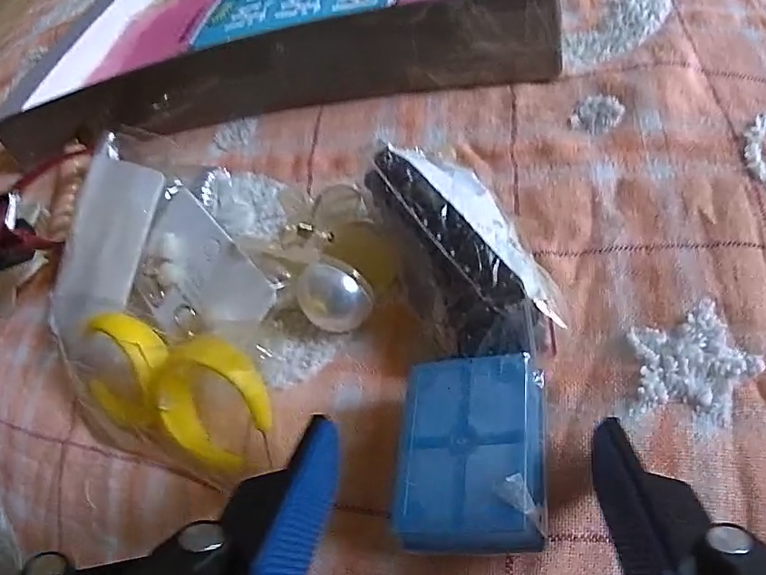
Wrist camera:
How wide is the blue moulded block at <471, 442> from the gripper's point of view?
around 1.2 in

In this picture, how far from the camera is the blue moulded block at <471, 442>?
around 4.5 in

